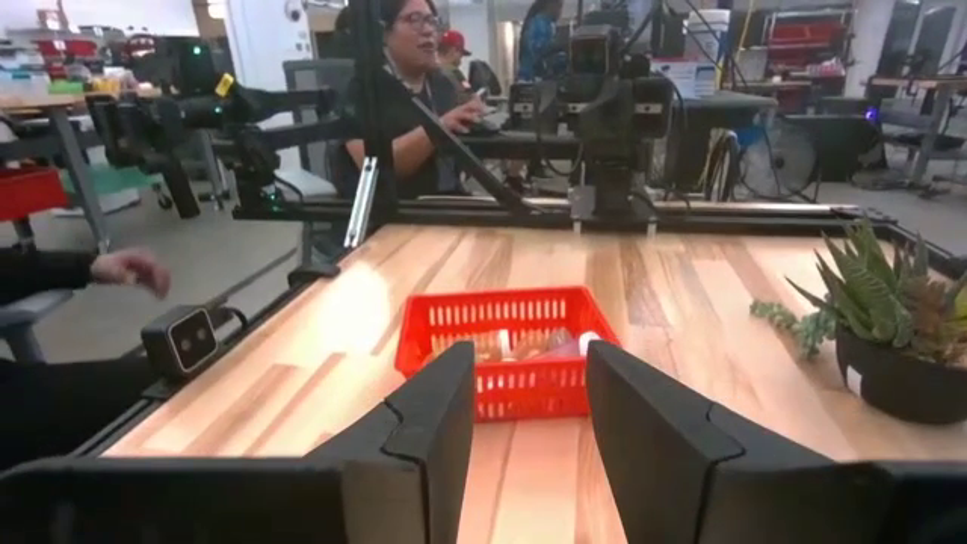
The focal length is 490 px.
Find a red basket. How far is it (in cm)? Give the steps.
Pixel: (32, 189)
Opposite edges: (33, 168), (33, 212)
Size in pixels = 212 - 168 = 44 px
Physical size ~ 23.5 cm
Depth = focal length * physical size / size in pixels = 490 * 23.5 / 44 = 261.7 cm
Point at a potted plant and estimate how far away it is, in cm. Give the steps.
Pixel: (892, 312)
Opposite edges: (844, 379), (928, 274)
Size in pixels = sqrt((928 - 844)**2 + (379 - 274)**2) = 134 px
Physical size ~ 9.4 cm
Depth = focal length * physical size / size in pixels = 490 * 9.4 / 134 = 34.4 cm
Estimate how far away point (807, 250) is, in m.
0.649
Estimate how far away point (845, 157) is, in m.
3.533
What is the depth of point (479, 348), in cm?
41.7
